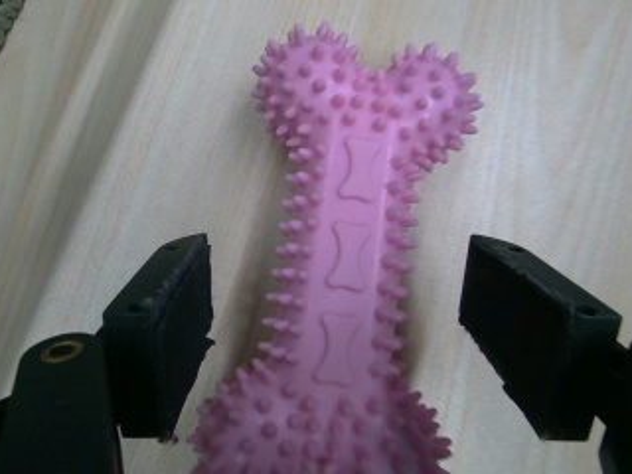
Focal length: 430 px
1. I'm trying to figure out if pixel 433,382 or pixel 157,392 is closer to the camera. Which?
Pixel 157,392 is nearer the lens.
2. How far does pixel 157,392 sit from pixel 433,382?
approx 3.2 inches
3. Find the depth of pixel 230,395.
3.6 inches or so.
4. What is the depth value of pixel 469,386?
I'd estimate 4.8 inches.
